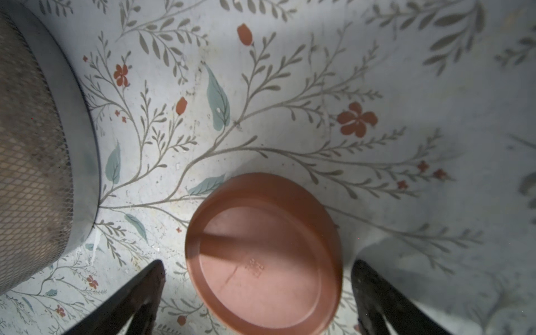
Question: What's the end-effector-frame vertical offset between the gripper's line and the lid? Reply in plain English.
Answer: Roughly 17 millimeters up.

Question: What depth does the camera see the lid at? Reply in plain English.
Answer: Approximately 85 millimeters.

